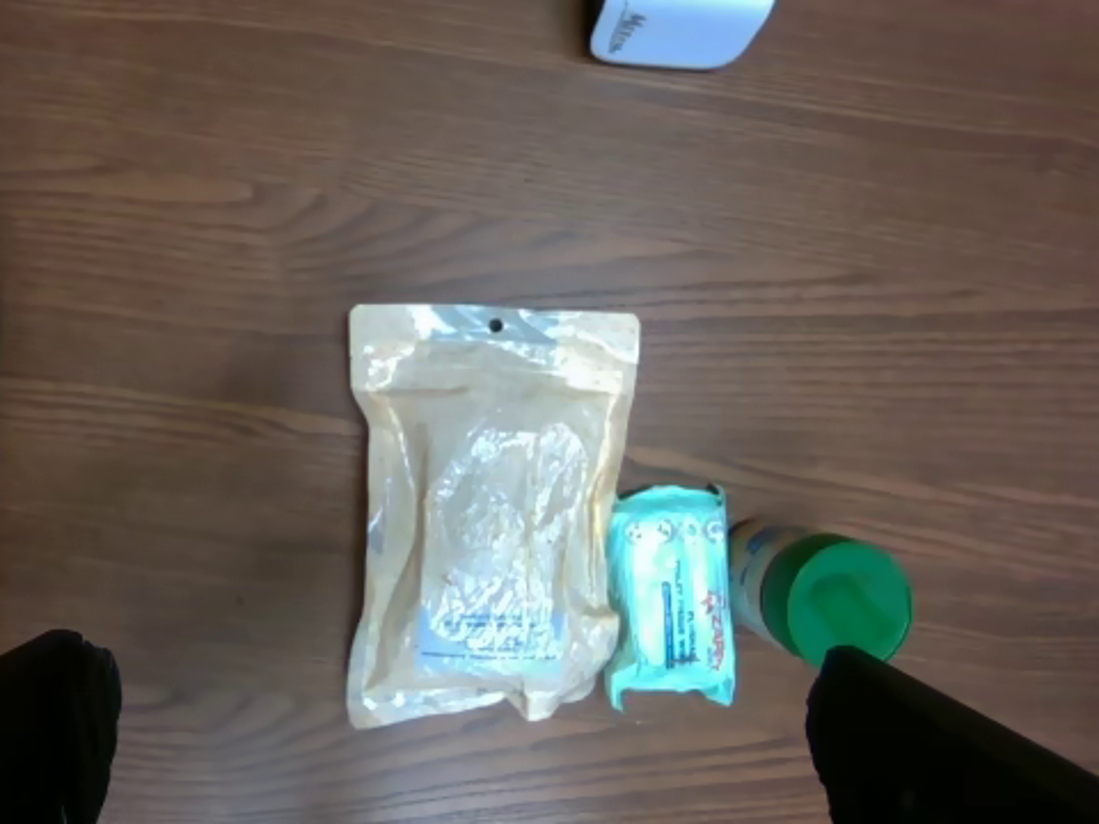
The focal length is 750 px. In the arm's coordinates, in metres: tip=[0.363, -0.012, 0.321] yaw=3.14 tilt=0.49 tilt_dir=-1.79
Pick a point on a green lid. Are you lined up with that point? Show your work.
Green lid: at (850, 603)
Going straight down, the gripper lands at: (386, 486)
Error right in the image ≈ 0.224 m
Error up in the image ≈ -0.053 m
Image right, in the arm's axes = (cos(yaw), sin(yaw)) = (cos(3.14), sin(3.14)) = (-1.000, 0.002)
Image up, in the arm's axes = (-sin(yaw), cos(yaw)) = (-0.002, -1.000)
Move = error right × image right + error up × image up = 0.224 × (-1.000, 0.002) + (-0.053) × (-0.002, -1.000) = (-0.224, 0.053) m
Goal = tip + move = (0.363, -0.012) + (-0.224, 0.053) = (0.139, 0.041) m
Distance to move = √((-0.224)² + 0.053²) = 0.230 m
Lined up (within 0.02 m)? 0.230 ≥ 0.02, so no
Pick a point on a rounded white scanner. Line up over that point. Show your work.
Rounded white scanner: at (651, 33)
Going straight down, the gripper lands at: (386, 486)
Error right in the image ≈ 0.141 m
Error up in the image ≈ 0.248 m
Image right, in the arm's axes = (cos(yaw), sin(yaw)) = (cos(3.14), sin(3.14)) = (-1.000, 0.002)
Image up, in the arm's axes = (-sin(yaw), cos(yaw)) = (-0.002, -1.000)
Move = error right × image right + error up × image up = 0.141 × (-1.000, 0.002) + 0.248 × (-0.002, -1.000) = (-0.141, -0.248) m
Goal = tip + move = (0.363, -0.012) + (-0.141, -0.248) = (0.222, -0.260) m
Distance to move = √((-0.141)² + (-0.248)²) = 0.285 m
Already lined up (within 0.02 m)? 0.285 ≥ 0.02, so no
